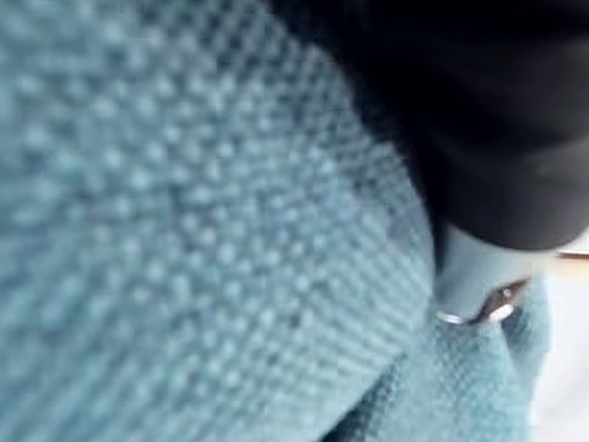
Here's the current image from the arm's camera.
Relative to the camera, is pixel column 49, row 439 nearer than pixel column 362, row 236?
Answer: Yes
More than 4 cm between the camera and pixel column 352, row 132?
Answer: Yes
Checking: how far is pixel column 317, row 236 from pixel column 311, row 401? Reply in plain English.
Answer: My estimate is 2.3 cm.
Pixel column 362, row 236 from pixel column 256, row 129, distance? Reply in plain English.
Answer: About 2.3 cm apart.
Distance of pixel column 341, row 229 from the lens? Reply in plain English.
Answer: Depth: 6.4 cm.
